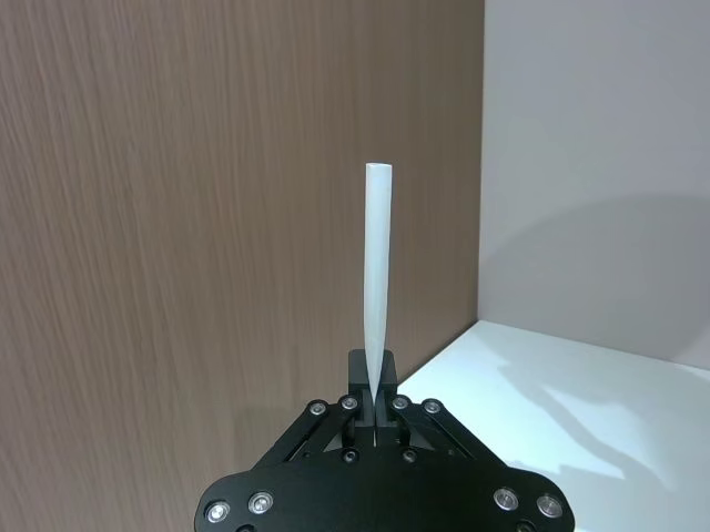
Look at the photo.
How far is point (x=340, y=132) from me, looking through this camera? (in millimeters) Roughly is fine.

436

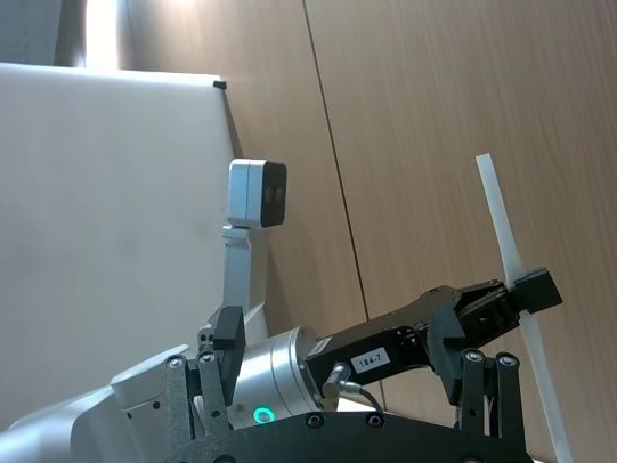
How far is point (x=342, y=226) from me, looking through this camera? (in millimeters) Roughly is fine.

704

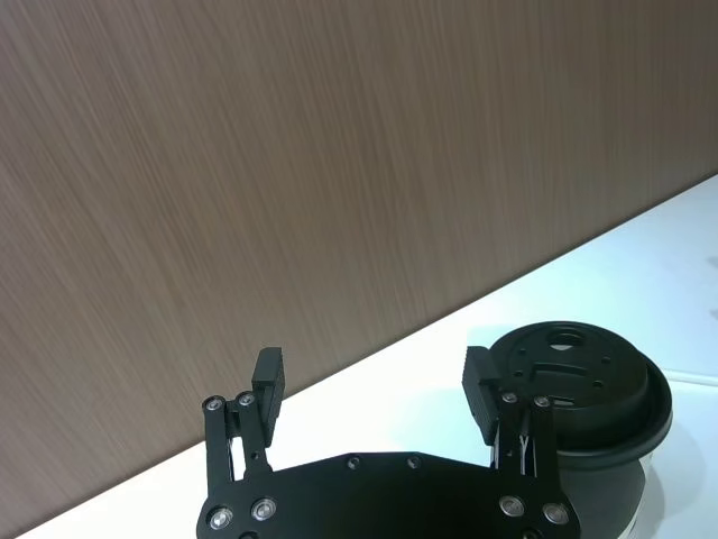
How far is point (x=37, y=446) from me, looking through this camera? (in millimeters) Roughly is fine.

332

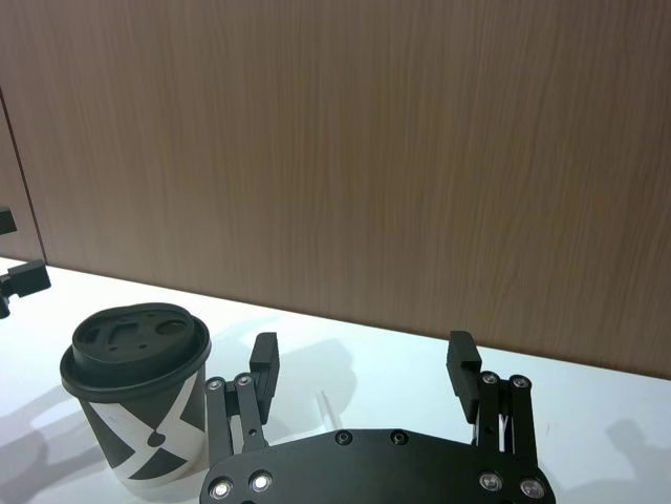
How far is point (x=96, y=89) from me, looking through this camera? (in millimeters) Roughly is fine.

473

